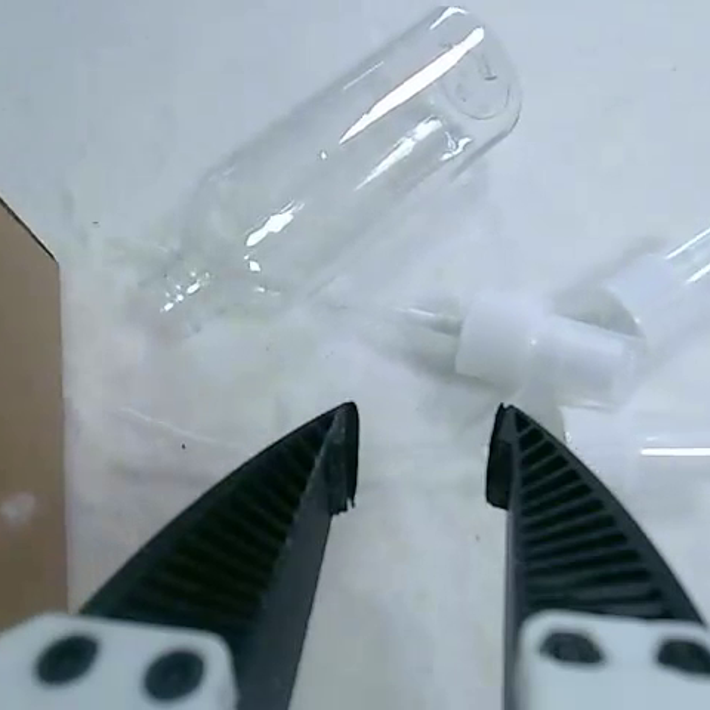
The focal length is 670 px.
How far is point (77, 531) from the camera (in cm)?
17.8
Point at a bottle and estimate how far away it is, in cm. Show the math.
Pixel: (272, 221)
Endpoints: (154, 311), (503, 52)
Size in pixels = √((503 − 154)² + (311 − 52)²) = 435 px
Physical size ≈ 14.2 cm
Depth = focal length × physical size / size in pixels = 670 × 14.2 / 435 = 21.9 cm
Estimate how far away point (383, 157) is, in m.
0.213
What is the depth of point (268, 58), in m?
0.230
